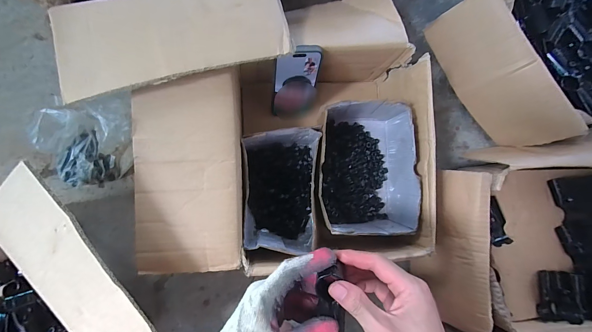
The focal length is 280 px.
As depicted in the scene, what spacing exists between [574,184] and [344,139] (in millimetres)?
411

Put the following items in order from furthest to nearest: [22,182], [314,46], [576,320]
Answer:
[576,320] → [314,46] → [22,182]

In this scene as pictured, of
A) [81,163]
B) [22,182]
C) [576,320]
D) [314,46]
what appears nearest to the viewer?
[22,182]

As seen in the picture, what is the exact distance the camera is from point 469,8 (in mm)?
497

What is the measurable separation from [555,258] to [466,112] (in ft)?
1.03

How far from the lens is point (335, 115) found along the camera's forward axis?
529mm

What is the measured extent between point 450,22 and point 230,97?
44.4 cm

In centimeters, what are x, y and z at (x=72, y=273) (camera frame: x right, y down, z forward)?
(-25.1, 12.1, 30.3)

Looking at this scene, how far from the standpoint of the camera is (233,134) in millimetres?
379

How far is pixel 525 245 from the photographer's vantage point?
1.677 feet

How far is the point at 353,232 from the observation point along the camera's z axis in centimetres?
43.1

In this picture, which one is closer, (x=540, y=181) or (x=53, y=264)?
(x=53, y=264)

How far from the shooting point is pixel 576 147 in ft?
1.67

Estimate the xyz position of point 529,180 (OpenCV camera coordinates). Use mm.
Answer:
(420, 26, 515)

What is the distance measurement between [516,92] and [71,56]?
693mm

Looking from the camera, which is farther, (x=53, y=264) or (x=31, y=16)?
(x=31, y=16)

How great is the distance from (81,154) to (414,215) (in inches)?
21.52

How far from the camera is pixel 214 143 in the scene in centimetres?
37.5

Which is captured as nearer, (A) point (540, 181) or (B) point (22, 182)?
(B) point (22, 182)

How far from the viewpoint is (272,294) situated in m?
0.27

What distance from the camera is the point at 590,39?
51.2 cm

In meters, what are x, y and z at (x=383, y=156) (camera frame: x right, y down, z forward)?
(0.165, -0.019, 0.533)

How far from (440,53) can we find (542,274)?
447 mm
